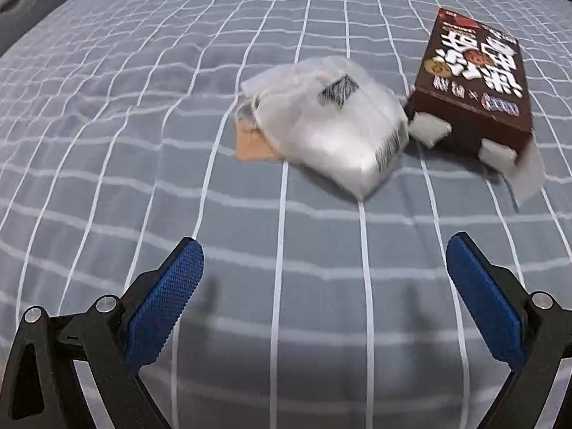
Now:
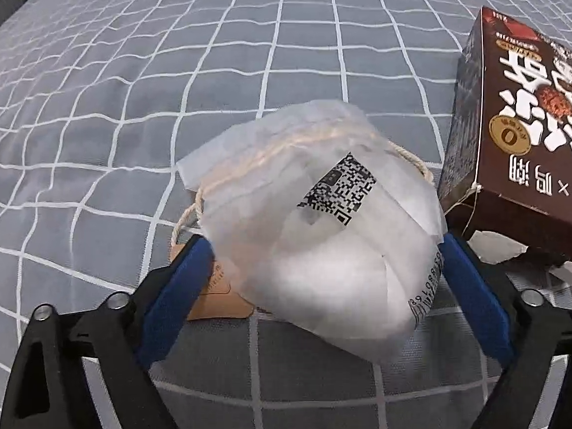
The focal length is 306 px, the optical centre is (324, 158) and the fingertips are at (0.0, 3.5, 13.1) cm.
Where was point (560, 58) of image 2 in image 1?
[494, 38]
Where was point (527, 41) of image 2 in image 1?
[468, 28]
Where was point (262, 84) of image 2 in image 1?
[296, 53]
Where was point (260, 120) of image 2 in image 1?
[295, 64]
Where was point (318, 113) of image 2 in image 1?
[331, 61]
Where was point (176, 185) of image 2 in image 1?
[239, 100]
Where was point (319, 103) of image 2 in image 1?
[331, 57]
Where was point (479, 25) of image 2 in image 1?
[435, 19]
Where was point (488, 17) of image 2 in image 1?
[441, 14]
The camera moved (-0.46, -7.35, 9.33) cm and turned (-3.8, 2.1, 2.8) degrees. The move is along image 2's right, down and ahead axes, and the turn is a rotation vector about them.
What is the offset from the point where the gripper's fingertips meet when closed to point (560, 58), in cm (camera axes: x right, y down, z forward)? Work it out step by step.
In image 1: (494, 38)
Lens distortion: too large to triangulate
Depth ≈ 14.7 cm
Right of the camera ≈ 15.4 cm
Down from the camera ≈ -6.5 cm
From the fingertips = (right, down, depth) − fingertips = (15.4, -6.5, 14.7) − (0.0, 3.5, 13.1) = (15.4, -10.0, 1.6) cm
If I closed now, would that point be between the fingertips? no
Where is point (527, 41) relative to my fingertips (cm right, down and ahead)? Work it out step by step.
In image 1: (468, 28)
Lens distortion: too large to triangulate
Depth ≈ 15.0 cm
Right of the camera ≈ 12.7 cm
Down from the camera ≈ -7.3 cm
From the fingertips = (right, down, depth) − fingertips = (12.7, -7.3, 15.0) − (0.0, 3.5, 13.1) = (12.7, -10.8, 1.9) cm
If I closed now, would that point be between the fingertips? no
